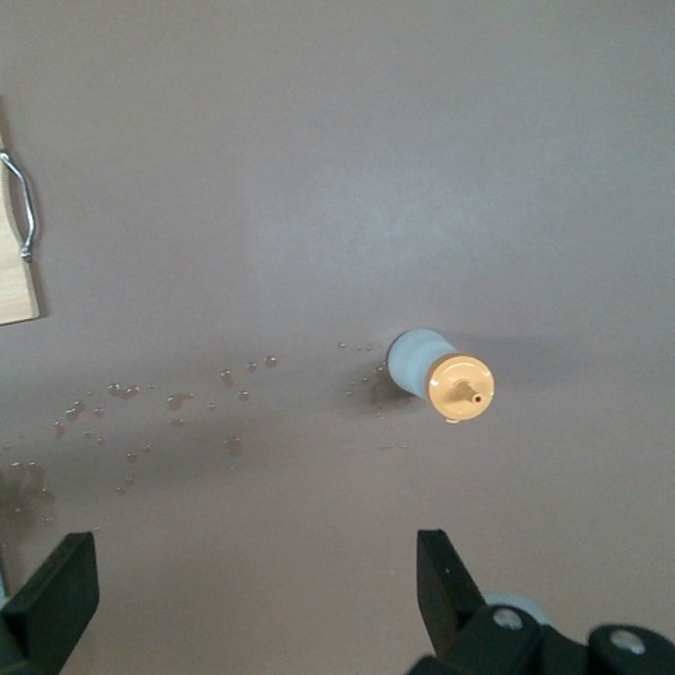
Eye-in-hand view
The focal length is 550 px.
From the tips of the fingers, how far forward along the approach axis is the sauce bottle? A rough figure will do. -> 271 mm
